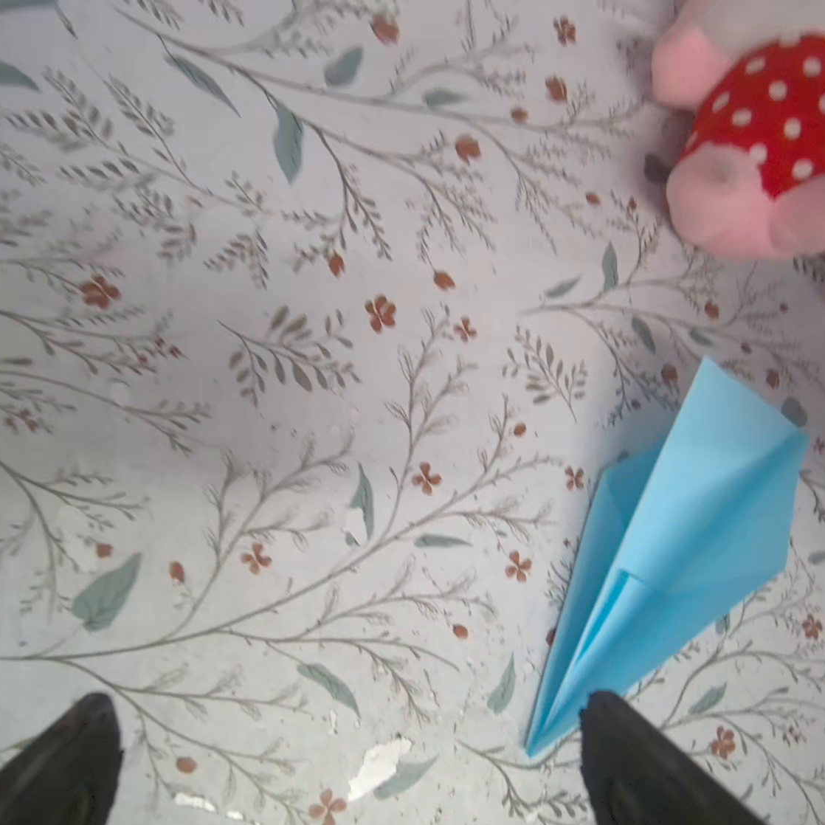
Taking the floral table cover seen at (198, 318) as the fixed target, in which direction, right or left, must the light-blue paper plane travel within the frame?
Options: left | right
left
To head to the floral table cover seen at (198, 318), should the light-blue paper plane move down or up in the image?
Options: up | down
up
